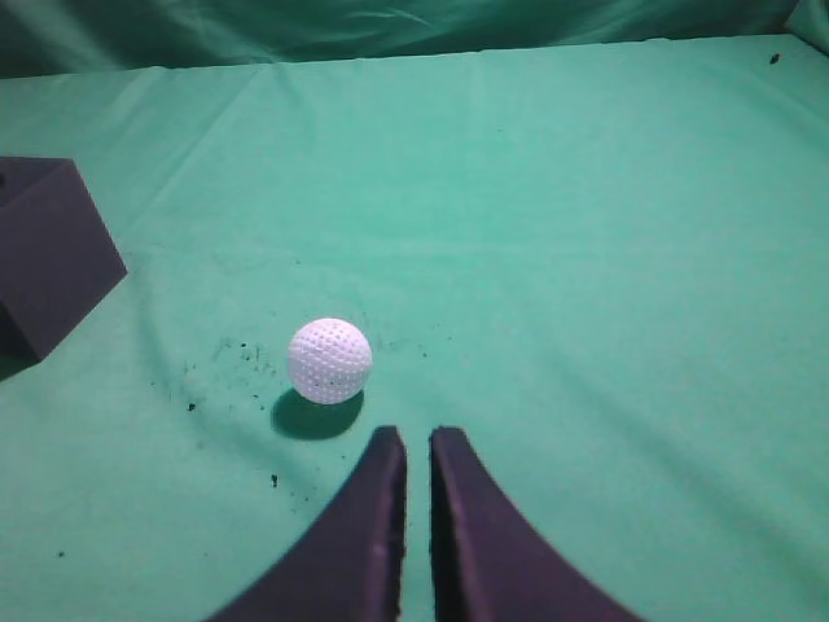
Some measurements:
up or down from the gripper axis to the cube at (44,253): down
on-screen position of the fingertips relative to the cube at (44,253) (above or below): below
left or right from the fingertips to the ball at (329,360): left
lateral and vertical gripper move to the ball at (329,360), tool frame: left by 3.3 cm, down by 6.9 cm
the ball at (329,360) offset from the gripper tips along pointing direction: 13.8 cm
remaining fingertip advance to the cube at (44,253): 22.3 cm
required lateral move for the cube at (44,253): left
